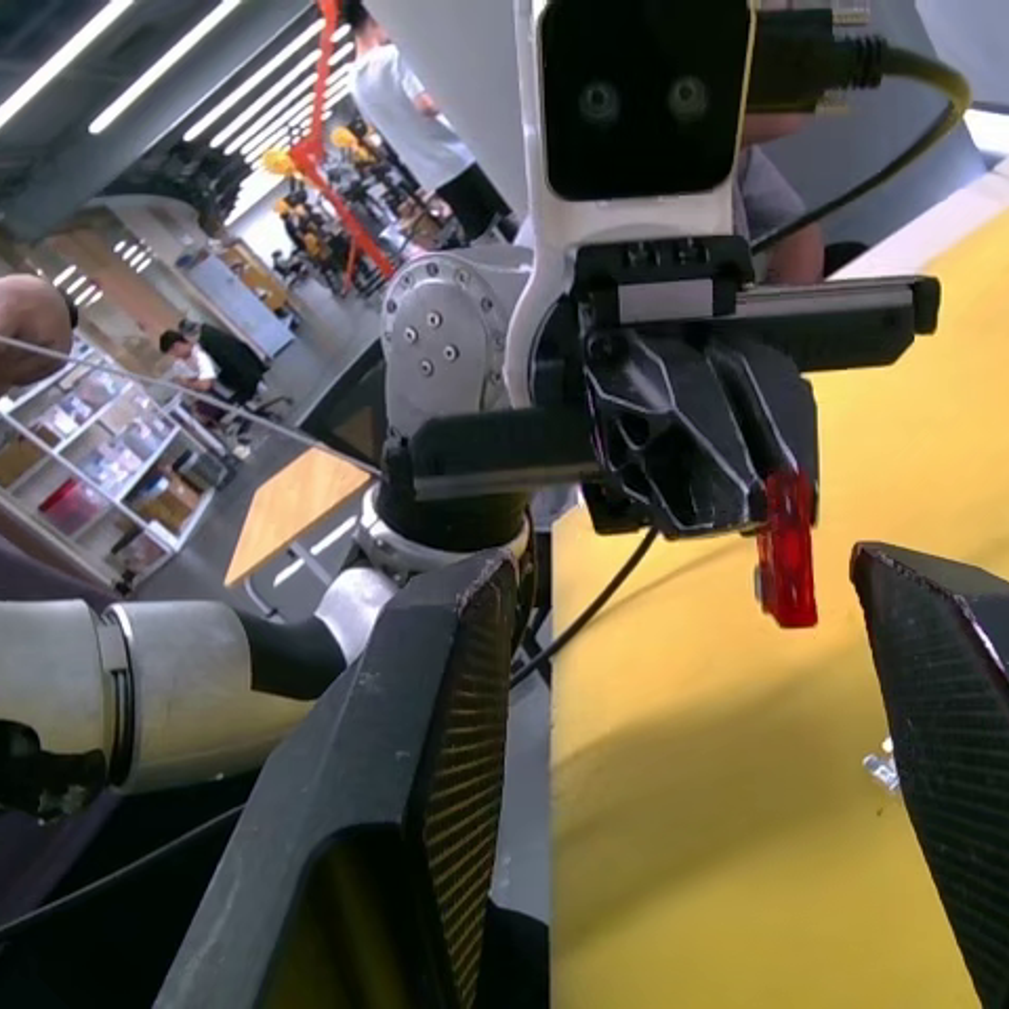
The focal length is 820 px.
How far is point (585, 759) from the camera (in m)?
0.40
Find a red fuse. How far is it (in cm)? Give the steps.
Position in the image: (783, 492)
Opposite edges: (782, 474), (788, 627)
Span in pixels = sqrt((788 - 782)^2 + (627 - 474)^2) = 153 px
Physical span ≈ 1.9 cm
Depth = focal length * physical span / span in pixels = 820 * 1.9 / 153 = 10.2 cm
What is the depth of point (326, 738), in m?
0.06
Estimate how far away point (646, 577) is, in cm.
47.6
